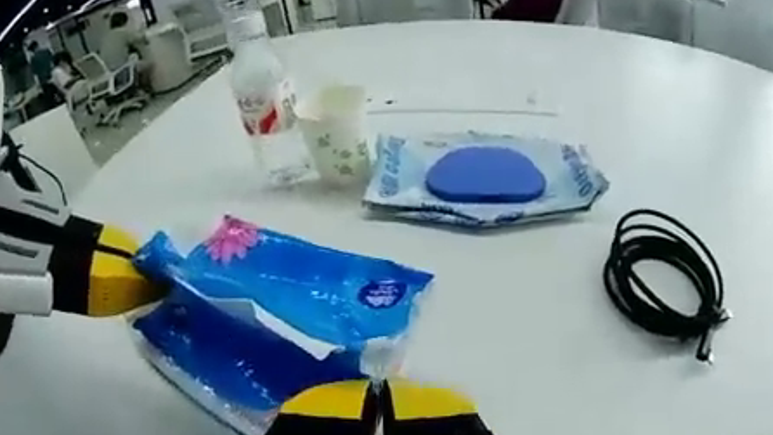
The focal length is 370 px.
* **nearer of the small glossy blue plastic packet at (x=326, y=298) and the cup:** the small glossy blue plastic packet
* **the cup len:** 8.8 cm
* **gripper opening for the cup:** 5.5 cm
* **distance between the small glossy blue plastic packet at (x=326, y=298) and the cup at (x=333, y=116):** 19.6 cm
